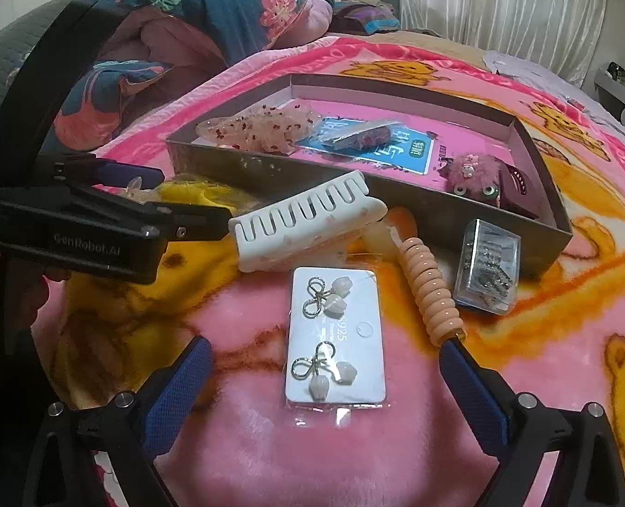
1. Of the point at x=433, y=429 and the point at x=478, y=128, which one is farther from the camera?
A) the point at x=478, y=128
B) the point at x=433, y=429
A)
2. camera distance: the point at x=343, y=71 less than the point at x=388, y=417?
A) No
B) Yes
A)
3. farther from camera: the point at x=387, y=454 or the point at x=494, y=307?
A) the point at x=494, y=307
B) the point at x=387, y=454
A)
4. If I drew a straight line from the point at x=478, y=128 to the point at x=387, y=475, how long would it be?
A) 53 cm
B) 35 cm
B)
5. What's the distance from my viewpoint to the point at x=387, y=475?
A) 6 cm
B) 14 cm
C) 21 cm
D) 9 cm
D)
